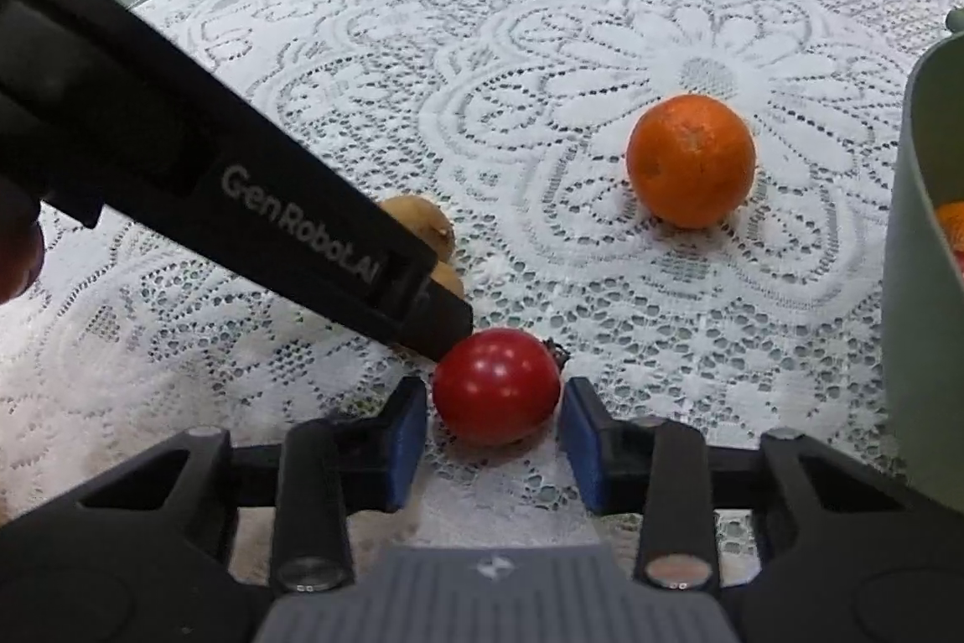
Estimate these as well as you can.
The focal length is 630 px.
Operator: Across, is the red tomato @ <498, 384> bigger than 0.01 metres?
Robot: yes
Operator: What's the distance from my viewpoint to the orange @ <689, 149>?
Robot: Maybe 0.187 metres.
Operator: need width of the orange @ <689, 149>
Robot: 0.043 metres
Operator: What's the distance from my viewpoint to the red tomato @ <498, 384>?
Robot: Around 0.138 metres.
